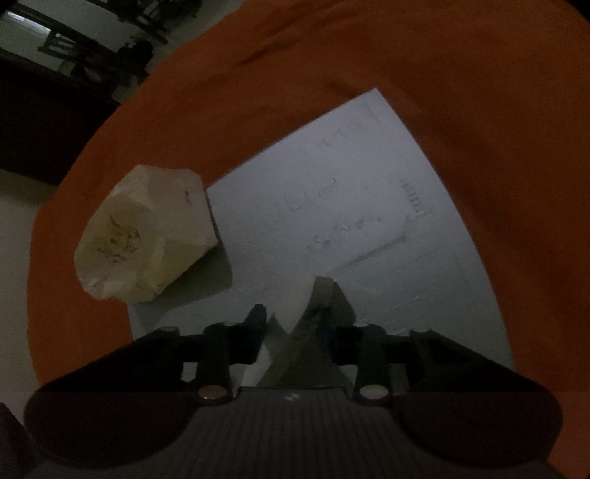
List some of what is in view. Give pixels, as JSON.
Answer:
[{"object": "slab", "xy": [322, 293]}, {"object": "white sheet", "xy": [332, 166]}]

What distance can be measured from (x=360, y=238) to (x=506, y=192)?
11.8 centimetres

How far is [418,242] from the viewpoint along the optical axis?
0.16 m

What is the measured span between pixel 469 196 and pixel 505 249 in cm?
4.6

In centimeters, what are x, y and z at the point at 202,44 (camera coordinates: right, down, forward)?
(-17.2, -37.0, 35.0)

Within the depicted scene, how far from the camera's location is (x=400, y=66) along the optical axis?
0.647 feet

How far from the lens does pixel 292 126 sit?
0.24 metres

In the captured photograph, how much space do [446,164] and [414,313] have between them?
11.3 centimetres

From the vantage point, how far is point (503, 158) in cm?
15.4

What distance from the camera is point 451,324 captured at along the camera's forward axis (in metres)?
0.14

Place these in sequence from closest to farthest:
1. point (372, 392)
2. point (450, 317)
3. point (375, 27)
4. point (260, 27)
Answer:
point (372, 392) < point (450, 317) < point (375, 27) < point (260, 27)

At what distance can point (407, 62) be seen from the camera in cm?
19.4

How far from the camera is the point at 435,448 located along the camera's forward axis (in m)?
0.04

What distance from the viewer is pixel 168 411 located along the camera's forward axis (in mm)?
47

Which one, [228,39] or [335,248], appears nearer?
[335,248]

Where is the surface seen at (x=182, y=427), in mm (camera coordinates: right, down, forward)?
(-24, 35, 44)

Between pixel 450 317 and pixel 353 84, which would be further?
pixel 353 84

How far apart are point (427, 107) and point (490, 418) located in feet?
0.73
